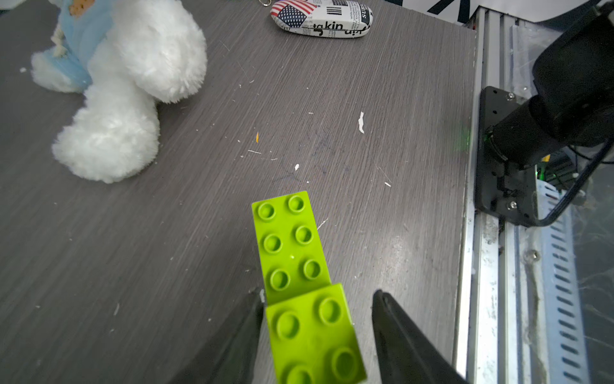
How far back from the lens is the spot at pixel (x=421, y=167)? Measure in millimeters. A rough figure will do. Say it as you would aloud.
Two hundred eighty-four millimetres.
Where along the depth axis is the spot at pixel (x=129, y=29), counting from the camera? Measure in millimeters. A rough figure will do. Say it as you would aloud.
One hundred forty-five millimetres.
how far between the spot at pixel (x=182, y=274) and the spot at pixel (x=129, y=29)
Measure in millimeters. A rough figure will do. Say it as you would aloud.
One hundred ninety-three millimetres.
